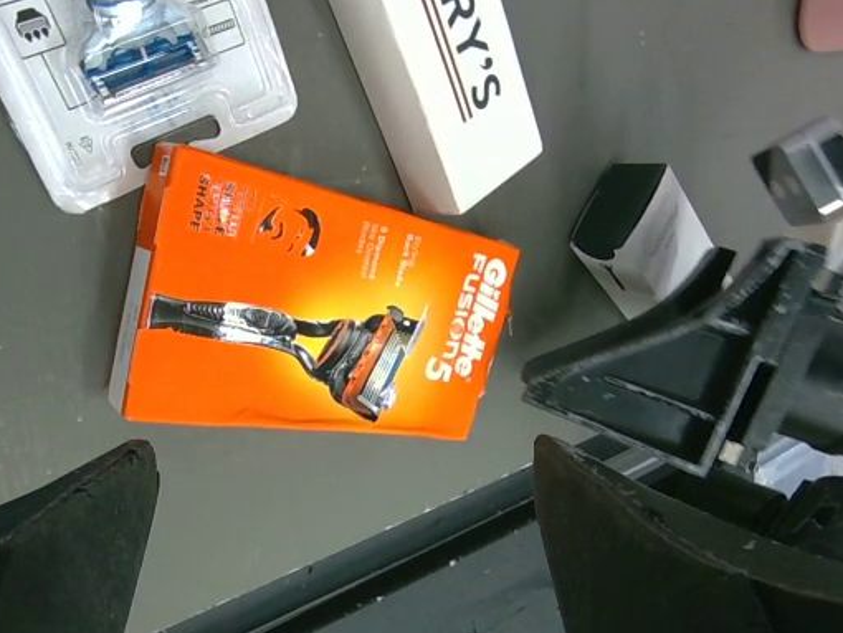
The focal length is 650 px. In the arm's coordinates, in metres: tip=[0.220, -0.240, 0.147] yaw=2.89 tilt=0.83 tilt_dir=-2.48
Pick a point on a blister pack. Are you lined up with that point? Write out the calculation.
Blister pack: pixel (106, 61)
Where the gripper would land, going straight down: (181, 361)
Gap right in the picture ~ -0.015 m
Gap up in the picture ~ 0.102 m
Picture right, in the arm's axes = (cos(yaw), sin(yaw)) = (cos(2.89), sin(2.89)) = (-0.969, 0.249)
Picture up, in the arm's axes = (-sin(yaw), cos(yaw)) = (-0.249, -0.969)
Move = gap right * picture right + gap up * picture up = -0.015 * (-0.969, 0.249) + 0.102 * (-0.249, -0.969) = (-0.011, -0.103) m
Goal = tip + move = (0.220, -0.240) + (-0.011, -0.103) = (0.209, -0.343) m
Distance to move = sqrt((-0.011)**2 + (-0.103)**2) = 0.104 m
Lined up (within 0.02 m)? 0.104 >= 0.02, so no
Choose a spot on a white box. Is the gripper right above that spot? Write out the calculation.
White box: pixel (425, 33)
Where the gripper would land, going straight down: (181, 361)
Gap right in the picture ~ 0.098 m
Gap up in the picture ~ 0.119 m
Picture right, in the arm's axes = (cos(yaw), sin(yaw)) = (cos(2.89), sin(2.89)) = (-0.969, 0.249)
Picture up, in the arm's axes = (-sin(yaw), cos(yaw)) = (-0.249, -0.969)
Move = gap right * picture right + gap up * picture up = 0.098 * (-0.969, 0.249) + 0.119 * (-0.249, -0.969) = (-0.125, -0.091) m
Goal = tip + move = (0.220, -0.240) + (-0.125, -0.091) = (0.095, -0.331) m
Distance to move = sqrt((-0.125)**2 + (-0.091)**2) = 0.155 m
Lined up (within 0.02 m)? 0.155 >= 0.02, so no
